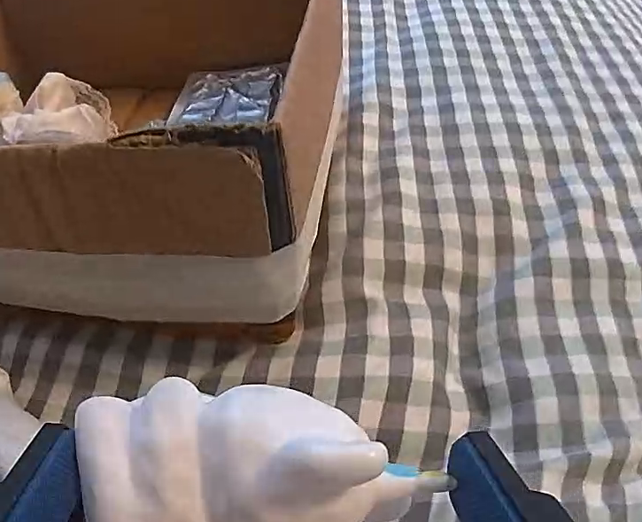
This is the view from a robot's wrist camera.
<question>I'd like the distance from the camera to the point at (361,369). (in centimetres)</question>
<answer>21 cm</answer>
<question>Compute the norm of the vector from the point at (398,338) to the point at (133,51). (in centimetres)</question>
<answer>24 cm</answer>
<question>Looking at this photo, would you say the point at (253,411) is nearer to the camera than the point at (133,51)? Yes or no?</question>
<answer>yes</answer>
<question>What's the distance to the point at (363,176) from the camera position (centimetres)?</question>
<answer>27 cm</answer>
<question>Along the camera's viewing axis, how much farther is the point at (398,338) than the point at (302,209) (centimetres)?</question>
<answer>4 cm</answer>
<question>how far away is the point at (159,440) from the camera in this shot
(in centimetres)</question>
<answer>10 cm</answer>
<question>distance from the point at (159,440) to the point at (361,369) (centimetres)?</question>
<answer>12 cm</answer>
